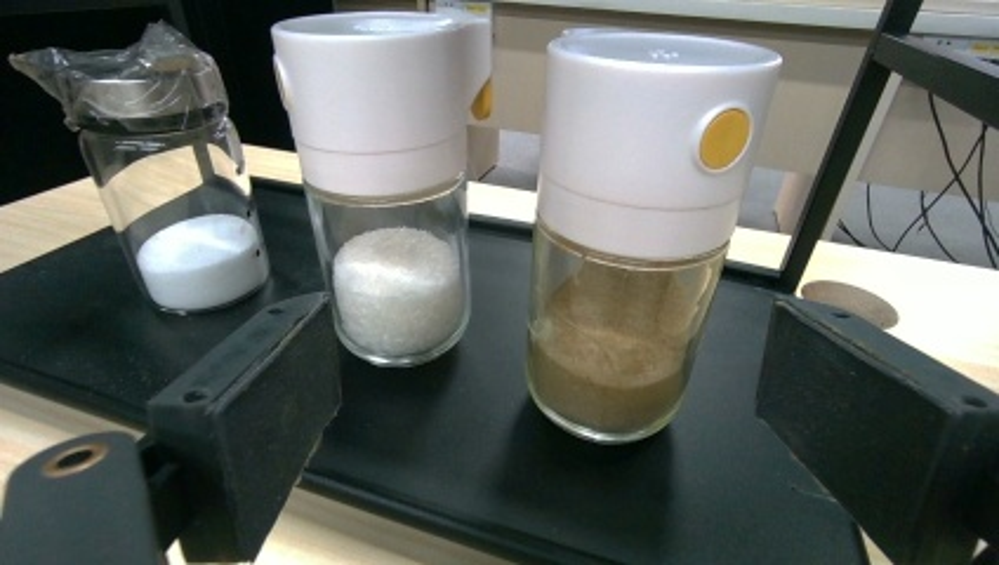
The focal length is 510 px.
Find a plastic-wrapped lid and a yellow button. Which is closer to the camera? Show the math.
Plastic-wrapped lid: at (147, 88), depth: about 19.1 cm
Yellow button: at (726, 133), depth: about 12.0 cm
Depths: 12.0 < 19.1
Closer to the camera: yellow button
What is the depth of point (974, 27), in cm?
108.6
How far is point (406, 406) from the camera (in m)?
0.202
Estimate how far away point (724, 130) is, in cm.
11.9
